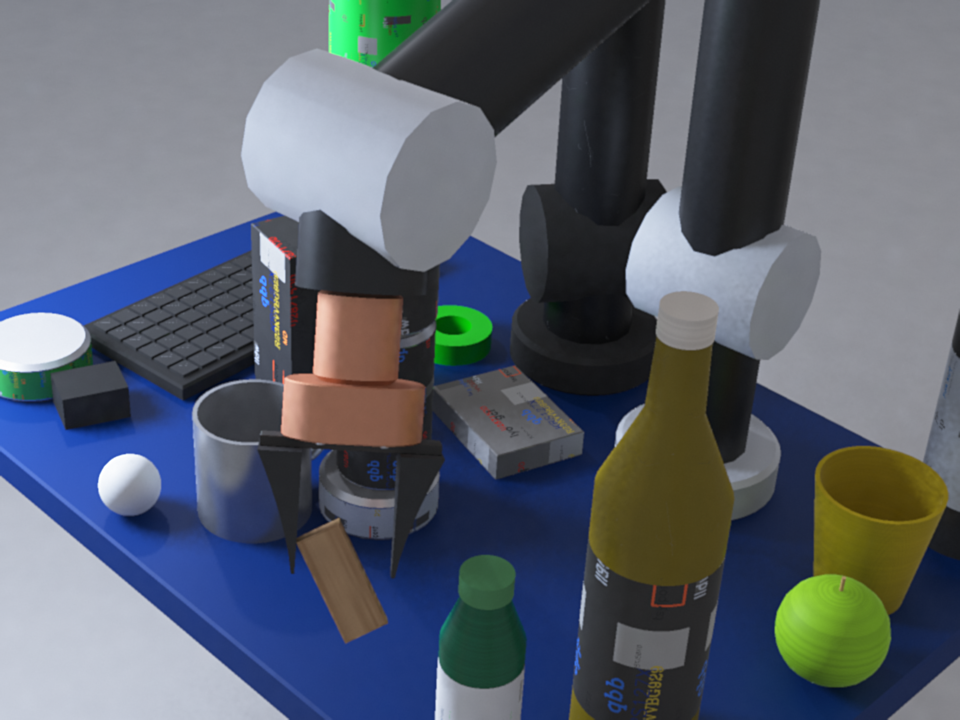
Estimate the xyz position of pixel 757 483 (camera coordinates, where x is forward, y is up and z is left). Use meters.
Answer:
(1.145, -0.088, -0.198)

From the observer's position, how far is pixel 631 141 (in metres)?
1.202

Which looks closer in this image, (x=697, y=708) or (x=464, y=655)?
(x=464, y=655)

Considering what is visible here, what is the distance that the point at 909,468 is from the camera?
1.080m

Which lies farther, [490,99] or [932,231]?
[932,231]

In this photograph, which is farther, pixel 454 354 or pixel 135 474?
pixel 454 354

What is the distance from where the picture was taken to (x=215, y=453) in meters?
1.075

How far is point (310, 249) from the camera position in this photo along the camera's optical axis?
32.95 inches

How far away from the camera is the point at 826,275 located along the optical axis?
276.2 centimetres

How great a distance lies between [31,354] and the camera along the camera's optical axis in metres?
1.234

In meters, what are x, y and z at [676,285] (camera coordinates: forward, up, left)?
(1.081, 0.050, -0.132)

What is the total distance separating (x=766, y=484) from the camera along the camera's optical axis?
1.156 m

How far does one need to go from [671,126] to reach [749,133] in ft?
7.529

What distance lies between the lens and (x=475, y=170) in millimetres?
848

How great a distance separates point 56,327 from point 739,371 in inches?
21.24

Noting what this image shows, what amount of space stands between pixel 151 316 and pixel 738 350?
0.508 metres

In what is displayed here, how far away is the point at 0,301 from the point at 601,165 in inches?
62.77
